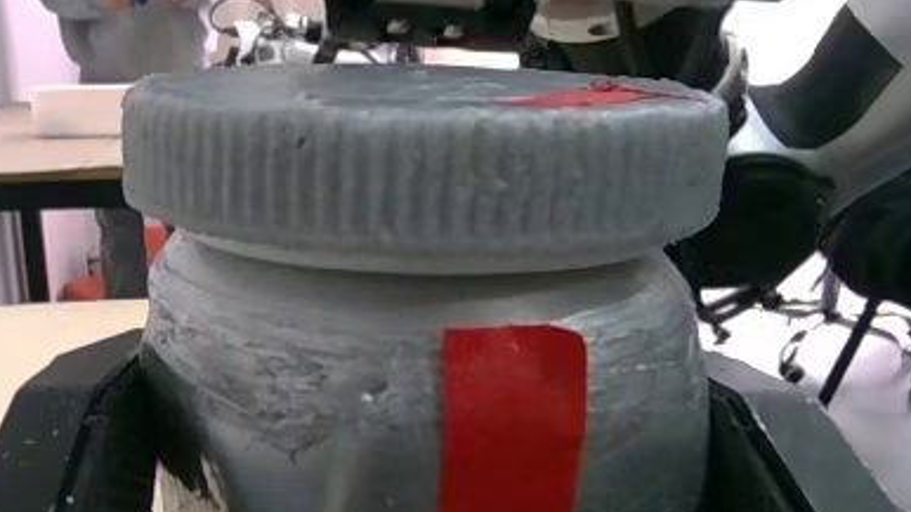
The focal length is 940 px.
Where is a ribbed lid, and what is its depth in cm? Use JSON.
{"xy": [435, 171], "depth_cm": 6.4}
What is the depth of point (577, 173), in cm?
6.5
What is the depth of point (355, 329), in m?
0.07
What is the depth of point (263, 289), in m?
0.07
